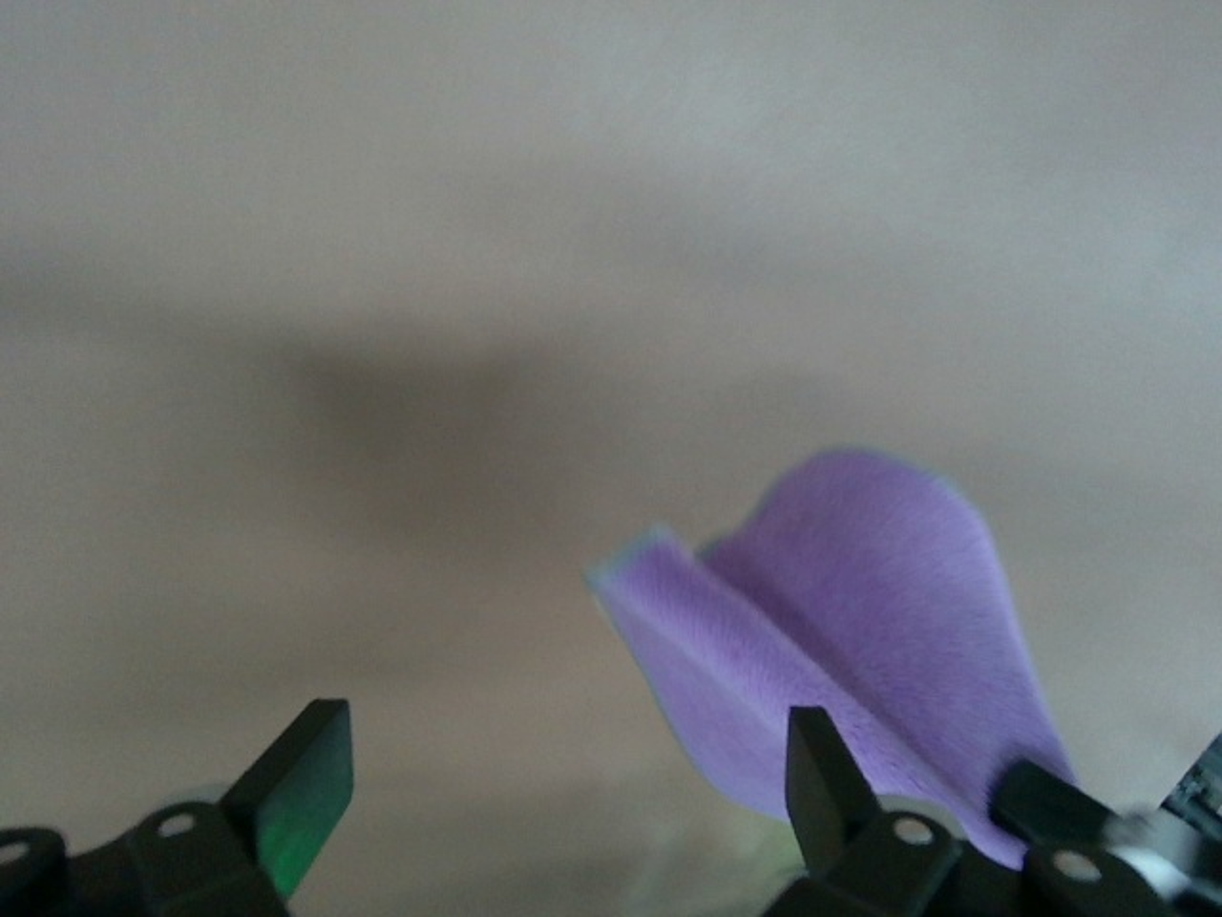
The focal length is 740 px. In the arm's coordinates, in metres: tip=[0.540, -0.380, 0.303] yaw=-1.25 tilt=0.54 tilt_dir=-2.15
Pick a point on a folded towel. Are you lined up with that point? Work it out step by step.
Folded towel: at (862, 610)
Going straight down, the gripper lands at: (406, 341)
Offset right in the picture ≈ 0.122 m
Offset up in the picture ≈ -0.038 m
Picture right, in the arm's axes = (cos(yaw), sin(yaw)) = (cos(-1.25), sin(-1.25)) = (0.315, -0.949)
Picture up, in the arm's axes = (-sin(yaw), cos(yaw)) = (0.949, 0.315)
Move = offset right × picture right + offset up × picture up = 0.122 × (0.315, -0.949) + (-0.038) × (0.949, 0.315) = (0.002, -0.128) m
Goal = tip + move = (0.540, -0.380) + (0.002, -0.128) = (0.542, -0.508) m
Length of the move = √(0.002² + (-0.128)²) = 0.128 m
Lined up (within 0.02 m)? 0.128 ≥ 0.02, so no
